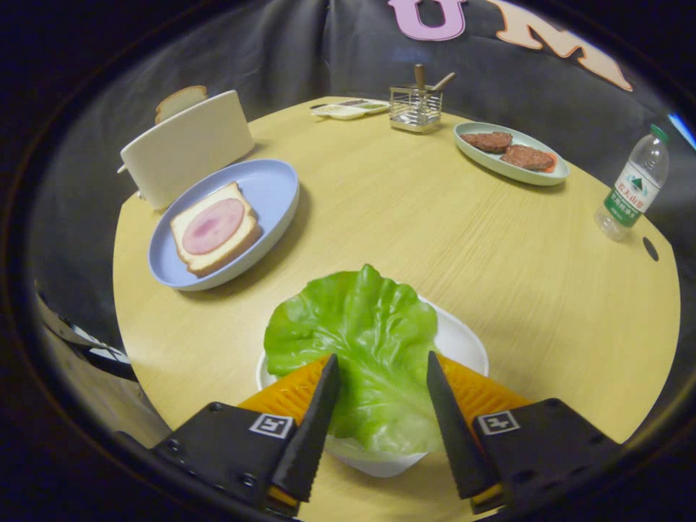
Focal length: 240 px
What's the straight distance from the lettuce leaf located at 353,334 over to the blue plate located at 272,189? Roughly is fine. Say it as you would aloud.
nine inches
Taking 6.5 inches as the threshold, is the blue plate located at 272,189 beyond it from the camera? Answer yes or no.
yes
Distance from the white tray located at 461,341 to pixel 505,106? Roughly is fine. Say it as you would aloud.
twenty-seven inches
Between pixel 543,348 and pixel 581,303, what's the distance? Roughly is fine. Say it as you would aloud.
three inches
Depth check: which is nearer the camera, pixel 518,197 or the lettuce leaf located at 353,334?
the lettuce leaf located at 353,334
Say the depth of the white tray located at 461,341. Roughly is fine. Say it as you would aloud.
six inches
